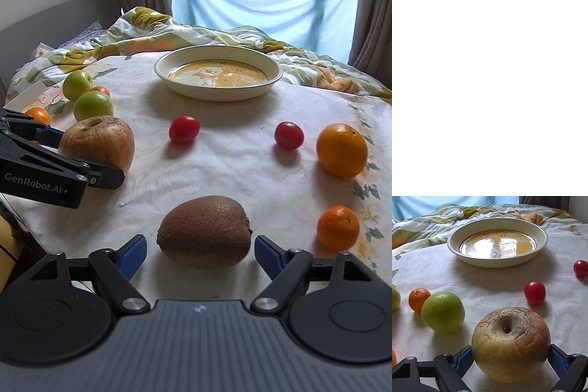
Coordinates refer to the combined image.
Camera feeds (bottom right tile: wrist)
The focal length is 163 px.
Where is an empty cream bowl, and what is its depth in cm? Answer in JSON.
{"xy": [497, 243], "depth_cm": 31.5}
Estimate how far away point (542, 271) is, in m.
0.266
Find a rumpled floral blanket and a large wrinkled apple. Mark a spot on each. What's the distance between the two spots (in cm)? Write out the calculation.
Rumpled floral blanket: at (392, 231), depth ≈ 64.1 cm
Large wrinkled apple: at (511, 344), depth ≈ 11.3 cm
Difference across the image ≈ 81.8 cm
Depth difference = 64.1 − 11.3 = 52.8 cm
Distance = √(difference across the image² + depth difference²) = √(81.8² + 52.8²) = 97.4 cm
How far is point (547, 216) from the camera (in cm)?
89.8
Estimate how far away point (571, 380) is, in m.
0.071
